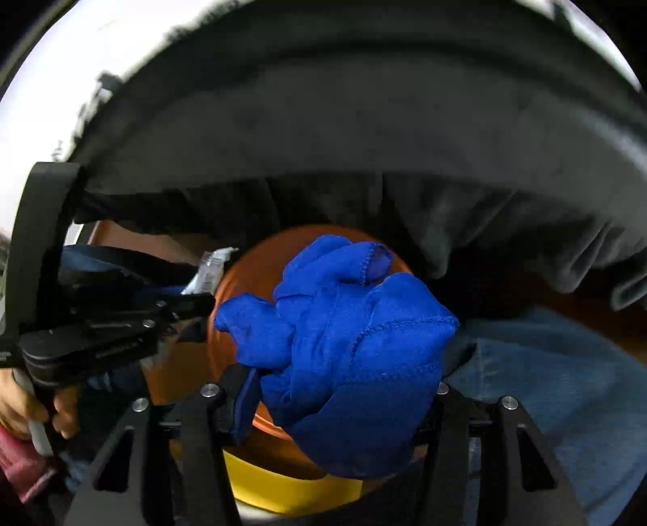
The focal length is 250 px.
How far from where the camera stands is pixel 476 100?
9.1 cm

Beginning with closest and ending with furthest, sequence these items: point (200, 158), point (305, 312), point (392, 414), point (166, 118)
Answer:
1. point (392, 414)
2. point (305, 312)
3. point (166, 118)
4. point (200, 158)

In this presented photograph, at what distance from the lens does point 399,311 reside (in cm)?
8.1

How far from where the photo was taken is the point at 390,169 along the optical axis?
0.549 feet

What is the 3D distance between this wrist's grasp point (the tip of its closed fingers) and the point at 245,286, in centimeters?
18.7

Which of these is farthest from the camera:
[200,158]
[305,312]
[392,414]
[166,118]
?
[200,158]

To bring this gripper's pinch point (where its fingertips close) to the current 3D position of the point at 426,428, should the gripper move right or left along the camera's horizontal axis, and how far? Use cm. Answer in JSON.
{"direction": "right", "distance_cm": 3.2}

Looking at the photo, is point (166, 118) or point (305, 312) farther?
point (166, 118)

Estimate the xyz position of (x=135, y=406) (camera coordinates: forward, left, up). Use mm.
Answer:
(60, 67, -44)

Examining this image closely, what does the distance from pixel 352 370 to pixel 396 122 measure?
0.140 m

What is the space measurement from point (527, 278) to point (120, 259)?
62.9 centimetres

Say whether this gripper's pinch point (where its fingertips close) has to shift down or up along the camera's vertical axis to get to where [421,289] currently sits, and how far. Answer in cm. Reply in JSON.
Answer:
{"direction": "up", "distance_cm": 3.3}

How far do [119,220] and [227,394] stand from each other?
1.491 ft

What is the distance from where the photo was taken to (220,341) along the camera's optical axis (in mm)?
260

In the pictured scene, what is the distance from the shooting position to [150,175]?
0.219 metres

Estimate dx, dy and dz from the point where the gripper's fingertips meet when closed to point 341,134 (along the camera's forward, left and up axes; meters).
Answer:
(0.016, -0.009, 0.134)

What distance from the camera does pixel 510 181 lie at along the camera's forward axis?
0.136 m

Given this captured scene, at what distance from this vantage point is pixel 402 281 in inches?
3.65

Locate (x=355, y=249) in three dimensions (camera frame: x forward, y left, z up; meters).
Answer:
(0.104, -0.013, 0.013)

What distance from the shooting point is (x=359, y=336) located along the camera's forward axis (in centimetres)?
8.2

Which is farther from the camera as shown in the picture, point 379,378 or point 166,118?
point 166,118

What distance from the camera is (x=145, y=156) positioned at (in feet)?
0.600

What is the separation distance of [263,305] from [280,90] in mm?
126

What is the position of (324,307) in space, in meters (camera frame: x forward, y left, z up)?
(0.095, 0.001, -0.010)

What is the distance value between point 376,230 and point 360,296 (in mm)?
185

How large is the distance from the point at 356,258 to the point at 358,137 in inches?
3.82

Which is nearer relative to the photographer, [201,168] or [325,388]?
[325,388]
